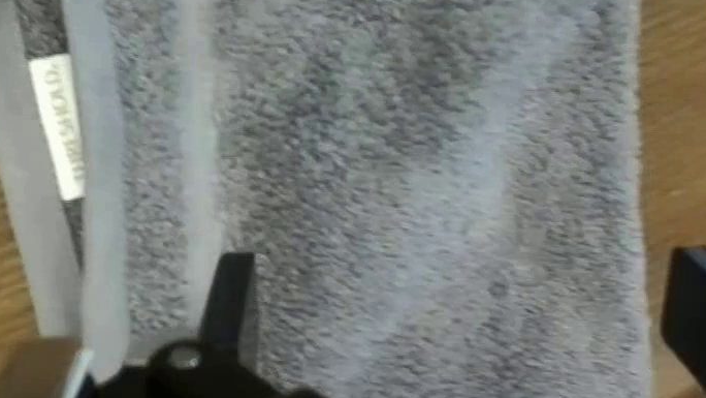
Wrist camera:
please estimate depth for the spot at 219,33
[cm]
21.6 centimetres
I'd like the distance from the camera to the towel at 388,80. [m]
0.227 metres
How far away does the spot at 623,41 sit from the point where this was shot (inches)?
9.4 inches
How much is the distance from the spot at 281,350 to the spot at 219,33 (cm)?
9.5 centimetres
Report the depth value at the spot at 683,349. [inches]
6.2 inches
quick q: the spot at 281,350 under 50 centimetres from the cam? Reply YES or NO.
YES
